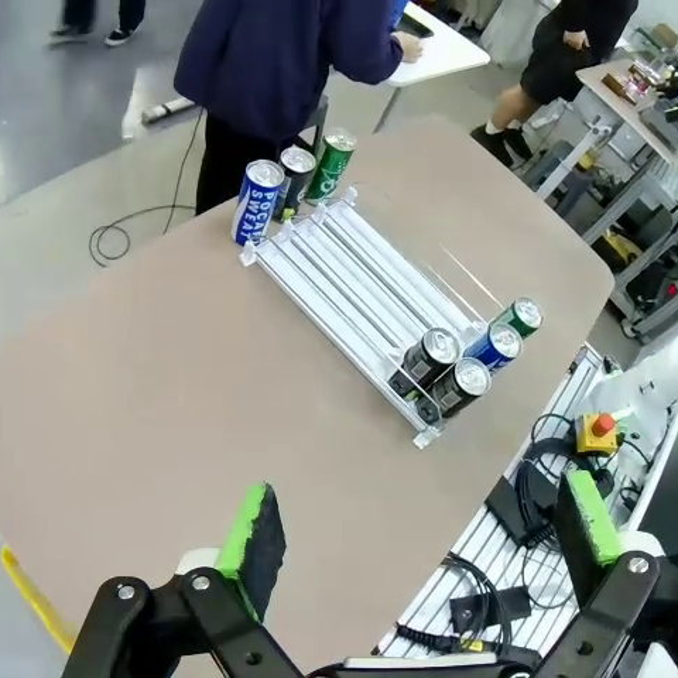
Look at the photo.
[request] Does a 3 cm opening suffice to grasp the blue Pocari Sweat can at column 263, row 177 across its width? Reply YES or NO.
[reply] NO.
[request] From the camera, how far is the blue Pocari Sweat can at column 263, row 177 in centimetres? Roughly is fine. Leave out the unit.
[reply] 64
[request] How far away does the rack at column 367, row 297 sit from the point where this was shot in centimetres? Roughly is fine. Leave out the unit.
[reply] 78
